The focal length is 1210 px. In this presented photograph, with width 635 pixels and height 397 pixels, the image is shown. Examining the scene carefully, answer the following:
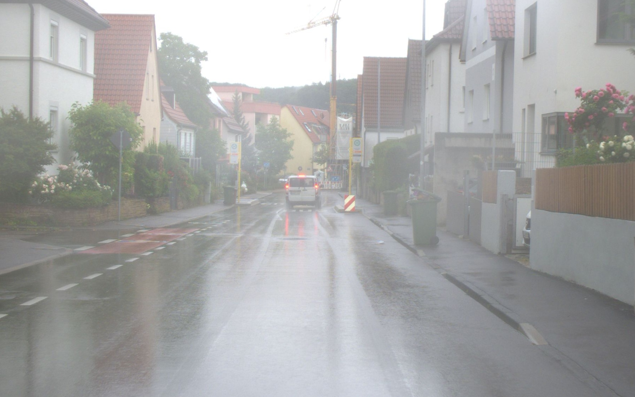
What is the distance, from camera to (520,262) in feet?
72.5

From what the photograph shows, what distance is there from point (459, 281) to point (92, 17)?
2710cm

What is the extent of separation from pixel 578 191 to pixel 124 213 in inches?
976

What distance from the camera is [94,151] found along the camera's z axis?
41.9m

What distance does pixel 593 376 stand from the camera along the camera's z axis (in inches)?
374

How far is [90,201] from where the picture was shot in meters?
36.1

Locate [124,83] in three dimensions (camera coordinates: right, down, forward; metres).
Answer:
(-9.35, -5.55, 58.84)

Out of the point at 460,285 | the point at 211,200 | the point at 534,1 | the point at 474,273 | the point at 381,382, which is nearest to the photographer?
the point at 381,382

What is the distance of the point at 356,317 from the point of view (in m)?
57.5

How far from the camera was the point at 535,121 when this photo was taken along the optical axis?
33253 millimetres

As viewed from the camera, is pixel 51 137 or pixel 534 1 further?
pixel 51 137

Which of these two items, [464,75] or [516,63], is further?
[464,75]

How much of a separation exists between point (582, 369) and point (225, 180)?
200 feet

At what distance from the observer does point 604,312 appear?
13.4 m

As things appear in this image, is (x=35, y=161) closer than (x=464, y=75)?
Yes

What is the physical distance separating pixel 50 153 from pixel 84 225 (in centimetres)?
240

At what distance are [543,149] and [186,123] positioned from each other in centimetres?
4397

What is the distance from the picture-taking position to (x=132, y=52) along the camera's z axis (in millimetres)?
60196

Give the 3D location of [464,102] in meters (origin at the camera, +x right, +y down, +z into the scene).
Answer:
(6.94, -4.52, 57.44)

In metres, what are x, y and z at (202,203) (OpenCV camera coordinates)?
(-5.90, 0.26, 62.43)

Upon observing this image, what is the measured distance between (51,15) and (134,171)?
6581 mm

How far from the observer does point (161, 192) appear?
5096 cm

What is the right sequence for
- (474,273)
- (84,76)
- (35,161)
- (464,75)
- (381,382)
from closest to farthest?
(381,382), (474,273), (35,161), (84,76), (464,75)
